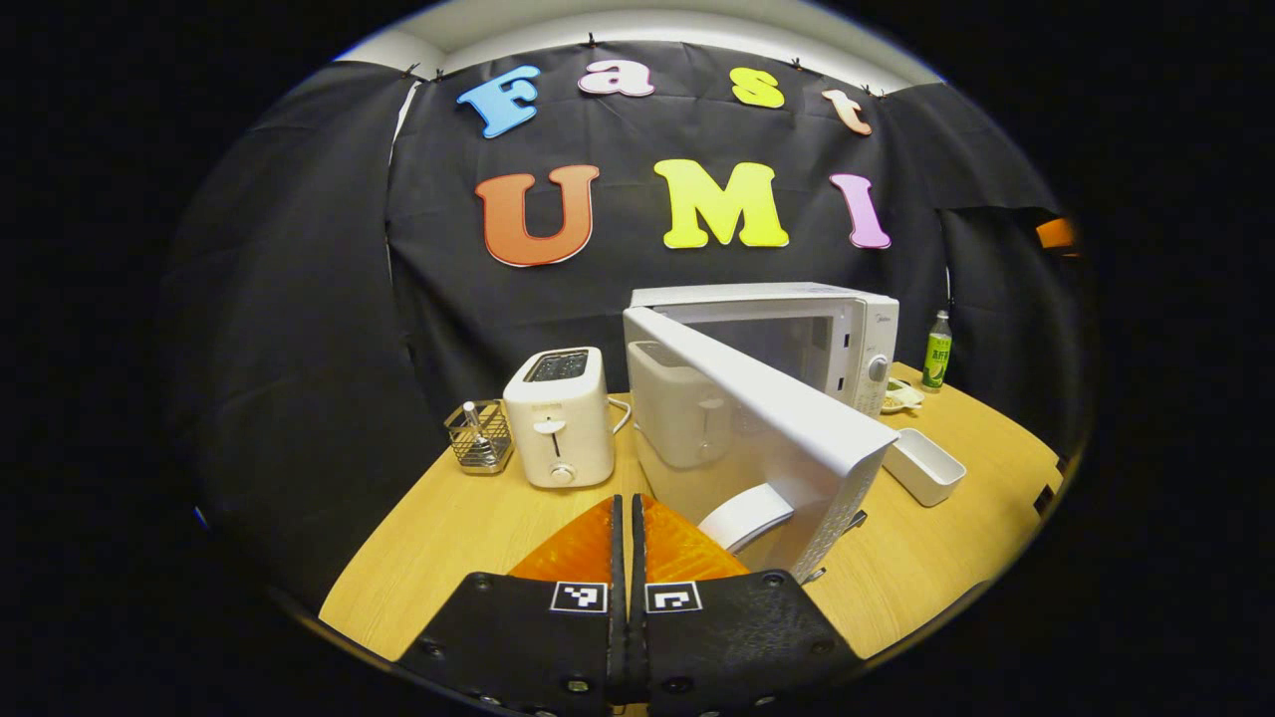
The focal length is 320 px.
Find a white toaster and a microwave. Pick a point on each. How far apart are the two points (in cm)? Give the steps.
White toaster: at (555, 391), depth ≈ 35.6 cm
Microwave: at (817, 330), depth ≈ 45.5 cm
Offset in the image plane ≈ 40.1 cm
Depth offset = 45.5 − 35.6 = 9.9 cm
Total distance = √(offset in the image plane² + depth offset²) = √(40.1² + 9.9²) = 41.3 cm
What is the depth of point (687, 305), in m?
0.378
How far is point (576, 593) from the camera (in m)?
0.062
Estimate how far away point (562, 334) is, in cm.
75.3
